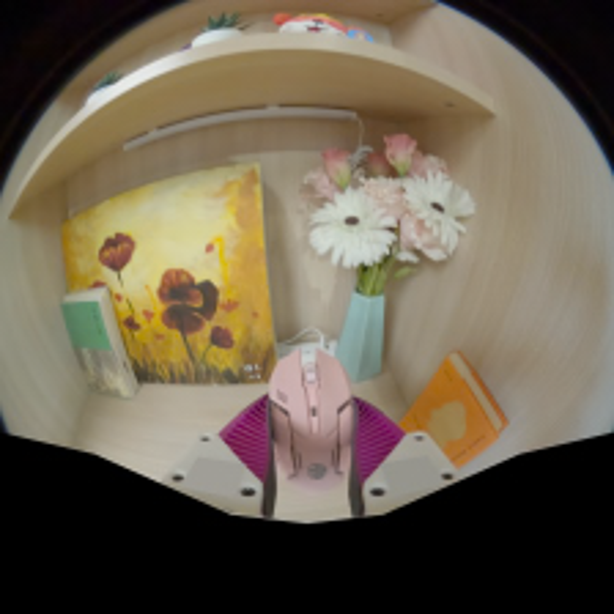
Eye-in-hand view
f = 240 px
- 0.032 m of clearance, enough for the light blue vase?
(1) Yes
(2) No
- 2
- Checking: how far is the light blue vase from my camera right now?
(1) 0.714 m
(2) 0.388 m
- 2
